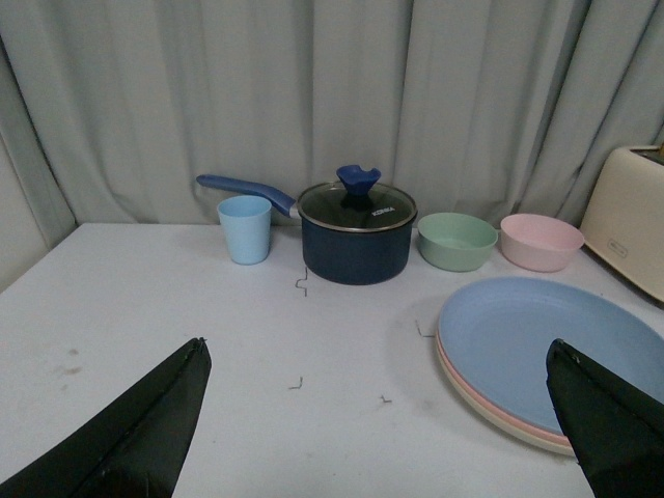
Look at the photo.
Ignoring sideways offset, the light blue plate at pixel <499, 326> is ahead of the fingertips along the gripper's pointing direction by 299 mm.
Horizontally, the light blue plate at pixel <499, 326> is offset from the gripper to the right.
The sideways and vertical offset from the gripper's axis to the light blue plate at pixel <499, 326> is 188 mm to the right and 244 mm down.
